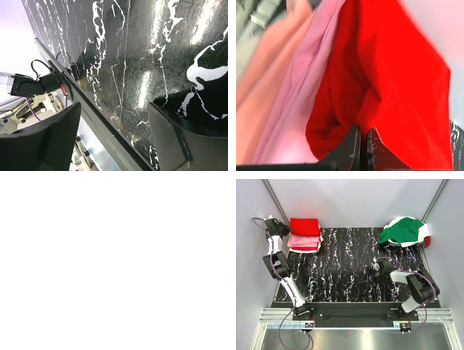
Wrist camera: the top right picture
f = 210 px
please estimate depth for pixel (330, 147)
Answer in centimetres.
14.1

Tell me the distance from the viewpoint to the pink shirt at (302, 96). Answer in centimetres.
17.6

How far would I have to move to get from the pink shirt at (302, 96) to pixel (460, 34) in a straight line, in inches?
8.9

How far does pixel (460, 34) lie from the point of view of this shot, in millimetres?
275

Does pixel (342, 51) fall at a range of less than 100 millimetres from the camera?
no

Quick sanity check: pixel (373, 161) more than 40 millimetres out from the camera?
yes

